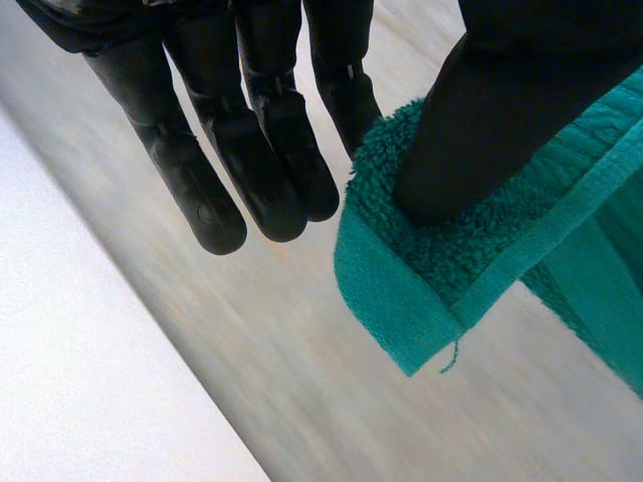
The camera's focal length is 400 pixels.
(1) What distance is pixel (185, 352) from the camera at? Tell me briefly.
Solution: I'd estimate 595 millimeters.
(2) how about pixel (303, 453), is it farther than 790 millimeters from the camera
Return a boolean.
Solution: False
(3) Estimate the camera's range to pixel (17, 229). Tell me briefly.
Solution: Around 616 millimeters.
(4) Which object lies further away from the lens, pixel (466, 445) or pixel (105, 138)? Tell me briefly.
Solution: Pixel (105, 138) is further.
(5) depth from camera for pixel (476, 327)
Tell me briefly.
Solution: Roughly 494 millimeters from the viewpoint.
